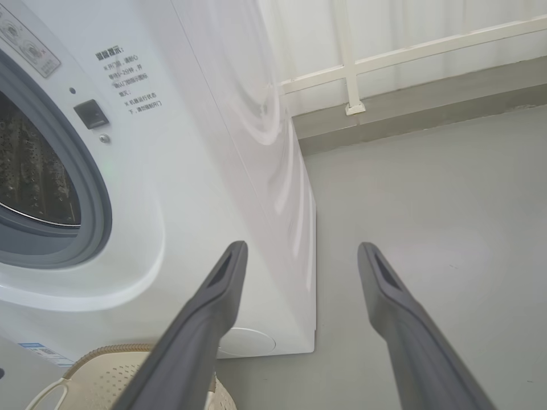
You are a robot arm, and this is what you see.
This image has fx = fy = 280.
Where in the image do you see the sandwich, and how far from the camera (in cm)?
This photo doesn't show any sandwich.
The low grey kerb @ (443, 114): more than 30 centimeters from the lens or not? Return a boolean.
True
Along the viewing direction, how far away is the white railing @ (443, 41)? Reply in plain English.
Looks like 80.3 centimeters.
